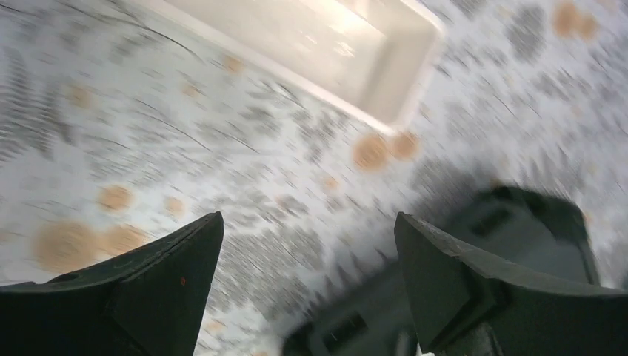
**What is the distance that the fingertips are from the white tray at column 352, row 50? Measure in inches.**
8.0 inches

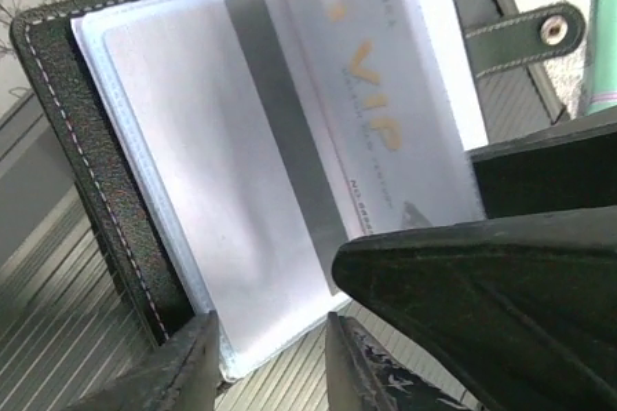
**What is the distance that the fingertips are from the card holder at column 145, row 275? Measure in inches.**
1.4 inches

